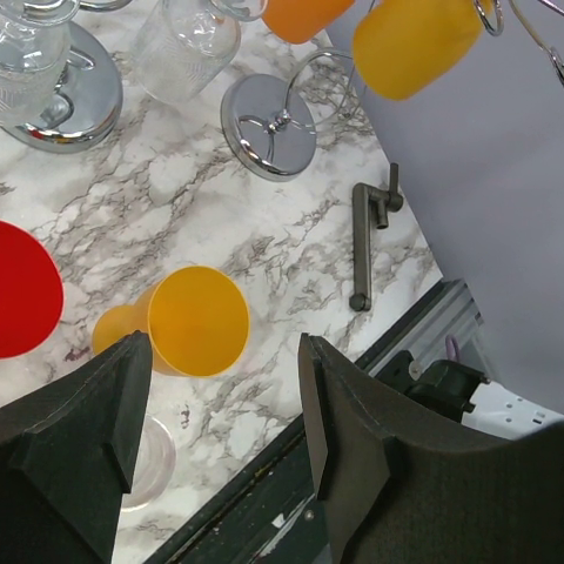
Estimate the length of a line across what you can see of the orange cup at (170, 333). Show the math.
Actual span ≈ 8.0 cm
Endpoints: (159, 371), (191, 266)
Span in pixels = √((191 − 159)² + (371 − 266)²) = 110 px
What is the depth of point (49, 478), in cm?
7.5
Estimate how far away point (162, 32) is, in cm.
33.9
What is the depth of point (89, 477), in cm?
9.4
